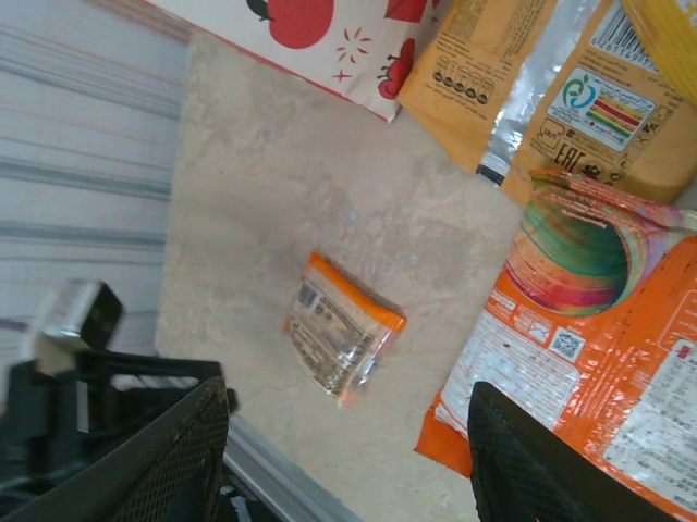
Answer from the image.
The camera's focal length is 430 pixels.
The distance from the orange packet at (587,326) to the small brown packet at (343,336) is 160 mm.
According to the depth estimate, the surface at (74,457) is 204 mm from the camera.
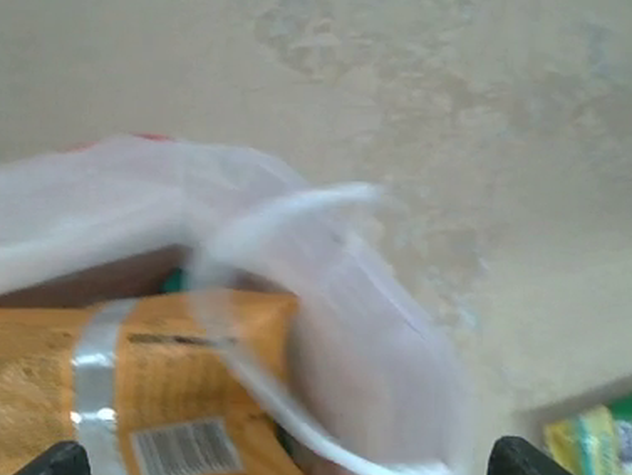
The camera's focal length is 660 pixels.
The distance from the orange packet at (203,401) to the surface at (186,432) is 15 mm.
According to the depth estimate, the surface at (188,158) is 230 mm from the camera.
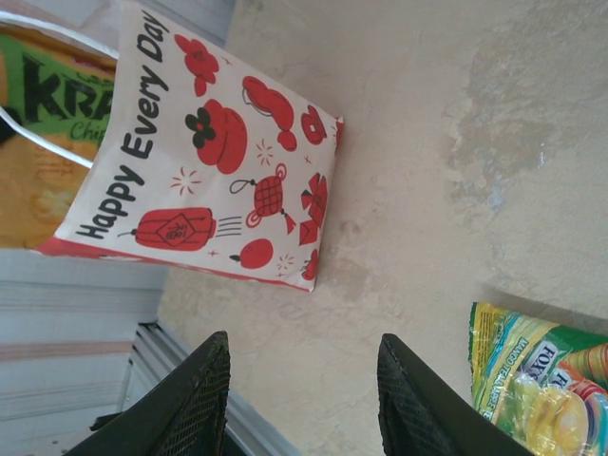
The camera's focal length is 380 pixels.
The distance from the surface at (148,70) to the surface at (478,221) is 277 mm.
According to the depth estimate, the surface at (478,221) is 312 mm from the camera.
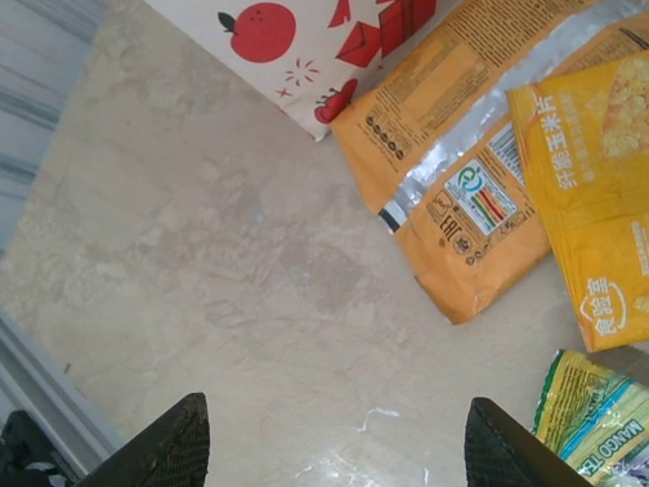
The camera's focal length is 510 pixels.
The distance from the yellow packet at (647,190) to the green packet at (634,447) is 112 mm.
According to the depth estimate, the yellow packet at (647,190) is 224 mm from the camera.
